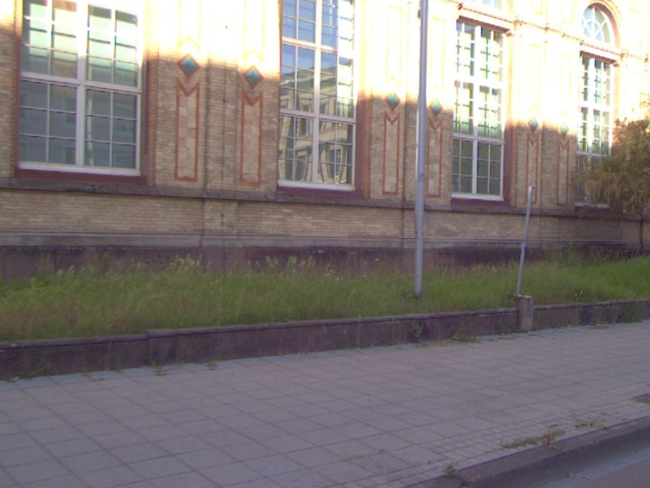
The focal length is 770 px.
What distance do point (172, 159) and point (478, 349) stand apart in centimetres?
715

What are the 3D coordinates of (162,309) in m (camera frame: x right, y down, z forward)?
(-1.62, 0.62, 7.73)

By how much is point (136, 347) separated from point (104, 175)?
6.59 m

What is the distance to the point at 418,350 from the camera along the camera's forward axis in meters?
8.50

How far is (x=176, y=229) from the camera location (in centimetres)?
1369

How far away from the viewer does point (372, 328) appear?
8.82 m

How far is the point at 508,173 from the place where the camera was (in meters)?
19.5

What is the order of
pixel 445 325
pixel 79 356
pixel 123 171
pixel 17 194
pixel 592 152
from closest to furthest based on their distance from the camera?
pixel 79 356 → pixel 445 325 → pixel 17 194 → pixel 123 171 → pixel 592 152

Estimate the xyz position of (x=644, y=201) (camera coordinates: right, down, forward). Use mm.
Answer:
(8649, -1095, 20638)

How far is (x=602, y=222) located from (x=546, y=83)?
4.33 metres

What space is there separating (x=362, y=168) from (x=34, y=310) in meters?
10.2

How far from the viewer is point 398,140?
1679 cm

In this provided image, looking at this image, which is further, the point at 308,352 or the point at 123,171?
the point at 123,171

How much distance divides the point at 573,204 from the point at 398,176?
654 centimetres

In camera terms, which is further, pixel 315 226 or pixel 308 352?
pixel 315 226

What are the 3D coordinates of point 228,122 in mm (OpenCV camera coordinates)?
(-1759, -2138, 14192)

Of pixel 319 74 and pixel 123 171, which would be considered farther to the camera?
pixel 319 74

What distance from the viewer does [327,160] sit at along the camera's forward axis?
636 inches

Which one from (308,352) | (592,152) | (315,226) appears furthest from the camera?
(592,152)

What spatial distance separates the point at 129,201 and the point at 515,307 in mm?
6694

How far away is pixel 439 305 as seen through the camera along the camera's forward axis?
980cm

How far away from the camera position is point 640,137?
1728cm

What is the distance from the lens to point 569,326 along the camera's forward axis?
10.7 metres
